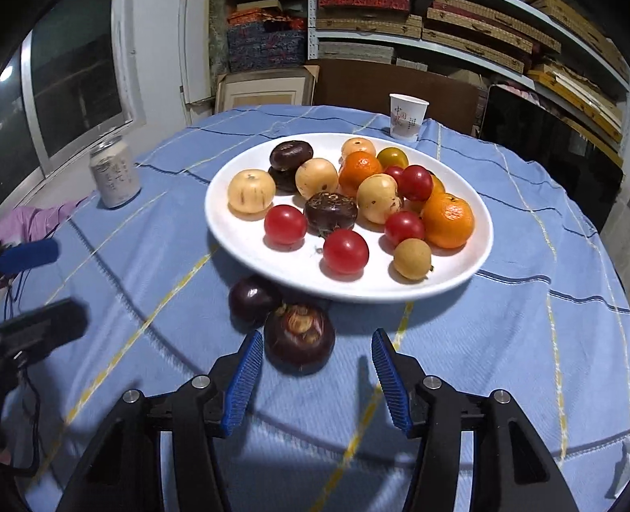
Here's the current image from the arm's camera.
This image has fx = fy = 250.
What distance separates the spot at [488, 306] from the camera? (Unit: centimeters)
Answer: 15.7
Camera-wise, the spot at [165, 339] or the spot at [306, 82], which is closer?
Answer: spot at [165, 339]
Work out how far the spot at [265, 256] is from the camera's viewpoint. (Unit: centimeters)
Answer: 17.6
What distance is the spot at [382, 307] from the camera at? (Unit: centimeters)
Answer: 16.0
What's the z-distance of the spot at [250, 227] from the camera? (Unit: centimeters)
Answer: 20.0
If you stretched a string from the spot at [265, 256] straight to the spot at [306, 82], how long would it be? (Unit: centimeters)
Answer: 128.1
